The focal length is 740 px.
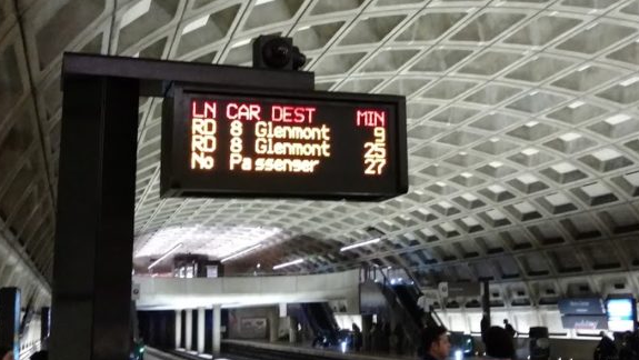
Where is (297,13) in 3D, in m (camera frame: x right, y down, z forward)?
(-0.40, -3.01, 13.24)

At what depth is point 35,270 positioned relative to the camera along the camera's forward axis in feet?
85.9

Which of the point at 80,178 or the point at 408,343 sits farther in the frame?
the point at 408,343

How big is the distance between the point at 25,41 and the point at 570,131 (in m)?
18.7

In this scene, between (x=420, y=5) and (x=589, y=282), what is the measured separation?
21951 mm

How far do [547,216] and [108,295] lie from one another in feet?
90.6

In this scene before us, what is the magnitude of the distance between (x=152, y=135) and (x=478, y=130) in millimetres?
10421

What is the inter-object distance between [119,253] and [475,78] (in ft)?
49.2

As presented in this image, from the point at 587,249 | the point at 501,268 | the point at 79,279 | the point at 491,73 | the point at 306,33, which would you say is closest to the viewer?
the point at 79,279

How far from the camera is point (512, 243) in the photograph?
3483 cm

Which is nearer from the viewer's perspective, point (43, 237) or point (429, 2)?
point (429, 2)

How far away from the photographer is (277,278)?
4915cm

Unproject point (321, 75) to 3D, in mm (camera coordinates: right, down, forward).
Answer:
(56, -2484, 17354)

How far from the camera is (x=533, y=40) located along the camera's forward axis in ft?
54.6

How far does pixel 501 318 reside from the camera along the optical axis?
132 feet

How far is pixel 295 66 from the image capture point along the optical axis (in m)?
6.53

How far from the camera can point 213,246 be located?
193 feet

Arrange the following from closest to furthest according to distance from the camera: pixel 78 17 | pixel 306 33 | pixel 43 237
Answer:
1. pixel 78 17
2. pixel 306 33
3. pixel 43 237

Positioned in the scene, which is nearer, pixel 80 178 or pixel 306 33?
pixel 80 178

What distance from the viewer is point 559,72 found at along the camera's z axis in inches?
738

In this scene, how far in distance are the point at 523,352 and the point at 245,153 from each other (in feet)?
94.5

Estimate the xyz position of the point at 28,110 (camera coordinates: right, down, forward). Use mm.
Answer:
(-4300, -1035, 11040)

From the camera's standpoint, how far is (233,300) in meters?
50.4
